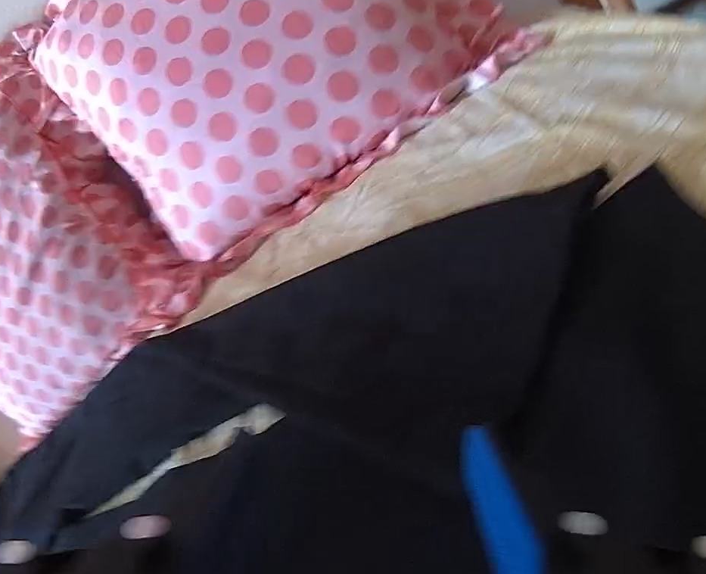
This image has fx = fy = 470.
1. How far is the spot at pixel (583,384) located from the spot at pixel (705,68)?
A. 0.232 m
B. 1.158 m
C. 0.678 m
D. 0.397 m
A
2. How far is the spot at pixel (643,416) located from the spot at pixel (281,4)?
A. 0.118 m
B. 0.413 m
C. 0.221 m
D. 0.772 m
B
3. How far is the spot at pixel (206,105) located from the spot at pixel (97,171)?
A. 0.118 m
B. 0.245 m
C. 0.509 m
B
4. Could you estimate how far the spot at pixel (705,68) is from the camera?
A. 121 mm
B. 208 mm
B
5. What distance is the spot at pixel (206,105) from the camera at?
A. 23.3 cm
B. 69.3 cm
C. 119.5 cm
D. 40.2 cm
D
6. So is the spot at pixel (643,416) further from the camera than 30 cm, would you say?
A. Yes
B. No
B
